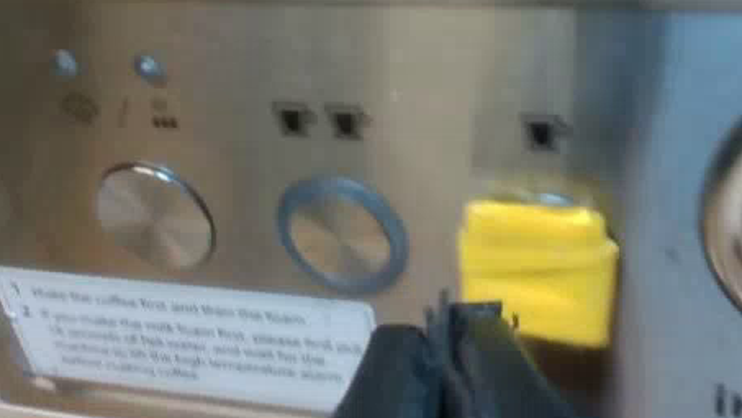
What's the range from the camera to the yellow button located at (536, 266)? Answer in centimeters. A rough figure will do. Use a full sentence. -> From the lens, the yellow button located at (536, 266) is about 13 centimeters away.
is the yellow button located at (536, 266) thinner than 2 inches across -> yes
